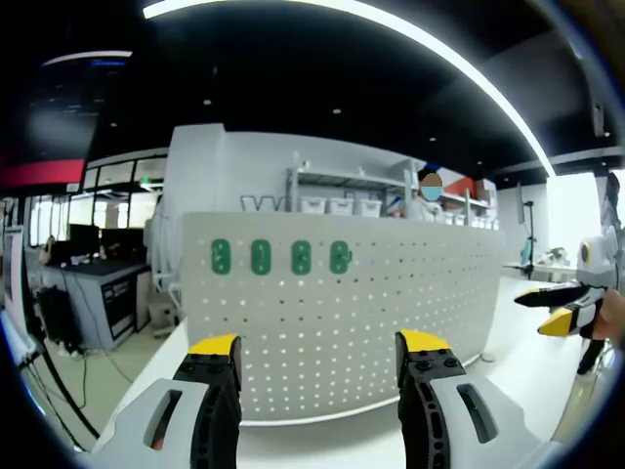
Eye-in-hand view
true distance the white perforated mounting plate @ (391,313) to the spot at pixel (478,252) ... 26.3 centimeters
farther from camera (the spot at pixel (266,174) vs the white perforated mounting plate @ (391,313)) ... the spot at pixel (266,174)
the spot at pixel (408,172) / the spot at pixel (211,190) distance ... 255.8 centimeters
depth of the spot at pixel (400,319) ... 30.7 centimeters
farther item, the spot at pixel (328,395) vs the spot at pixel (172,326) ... the spot at pixel (172,326)
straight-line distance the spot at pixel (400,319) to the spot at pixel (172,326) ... 222.5 centimeters
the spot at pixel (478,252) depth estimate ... 35.7 centimeters
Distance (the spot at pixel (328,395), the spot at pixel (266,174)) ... 270.9 centimeters
